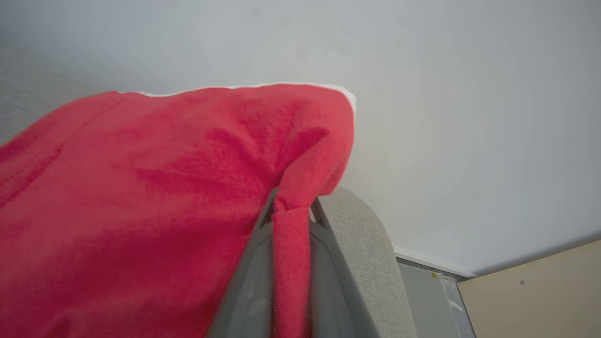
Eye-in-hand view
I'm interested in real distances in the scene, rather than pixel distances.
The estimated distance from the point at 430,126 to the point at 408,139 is 3.3 centimetres.
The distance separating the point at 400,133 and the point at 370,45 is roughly 13.2 centimetres.
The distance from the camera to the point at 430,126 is 32.0 centimetres.
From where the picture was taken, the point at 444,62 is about 25.7 centimetres away.
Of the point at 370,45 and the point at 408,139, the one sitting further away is the point at 408,139.
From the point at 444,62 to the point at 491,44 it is 4.9 centimetres.
